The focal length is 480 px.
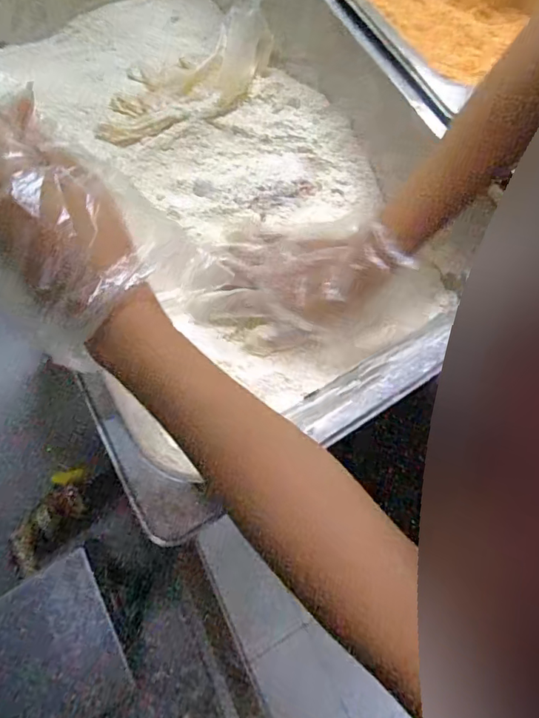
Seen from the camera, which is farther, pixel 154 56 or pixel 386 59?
pixel 154 56

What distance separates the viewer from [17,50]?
45.1cm

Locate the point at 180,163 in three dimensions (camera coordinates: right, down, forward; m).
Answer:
(-0.093, -0.208, 0.467)

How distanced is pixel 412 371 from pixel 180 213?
266 mm

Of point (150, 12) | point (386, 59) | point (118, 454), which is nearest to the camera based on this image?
point (118, 454)

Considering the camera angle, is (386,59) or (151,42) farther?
(151,42)

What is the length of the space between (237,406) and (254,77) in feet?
1.222

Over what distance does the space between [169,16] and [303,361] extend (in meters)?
0.433

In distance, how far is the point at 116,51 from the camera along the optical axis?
475mm

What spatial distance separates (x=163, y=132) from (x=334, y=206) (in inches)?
7.60

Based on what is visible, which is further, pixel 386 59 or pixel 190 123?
pixel 190 123

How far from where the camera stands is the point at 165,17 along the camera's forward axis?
488 mm

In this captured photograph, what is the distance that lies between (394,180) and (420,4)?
11.39 inches

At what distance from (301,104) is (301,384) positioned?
27.6cm

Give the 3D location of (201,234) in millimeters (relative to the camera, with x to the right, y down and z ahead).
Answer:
(-67, -125, 448)

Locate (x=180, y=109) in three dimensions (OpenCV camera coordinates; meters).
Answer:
(-0.092, -0.260, 0.447)

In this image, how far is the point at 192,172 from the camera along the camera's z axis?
18.19 inches

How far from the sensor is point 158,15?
485 millimetres

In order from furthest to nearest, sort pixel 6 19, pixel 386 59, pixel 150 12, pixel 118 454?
pixel 150 12 > pixel 6 19 > pixel 386 59 > pixel 118 454

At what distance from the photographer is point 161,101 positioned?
17.52 inches

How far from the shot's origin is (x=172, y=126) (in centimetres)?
45.1

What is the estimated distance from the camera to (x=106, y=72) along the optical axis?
1.544ft

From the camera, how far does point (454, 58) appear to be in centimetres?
52.6
